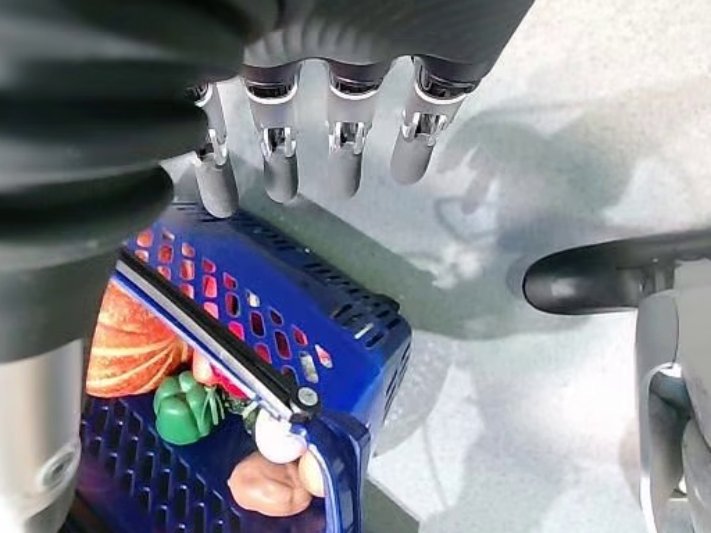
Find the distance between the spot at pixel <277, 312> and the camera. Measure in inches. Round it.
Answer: 14 inches
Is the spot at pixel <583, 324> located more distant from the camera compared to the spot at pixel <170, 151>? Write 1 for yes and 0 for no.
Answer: 1
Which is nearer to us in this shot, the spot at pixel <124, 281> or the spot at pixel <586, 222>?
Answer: the spot at pixel <124, 281>
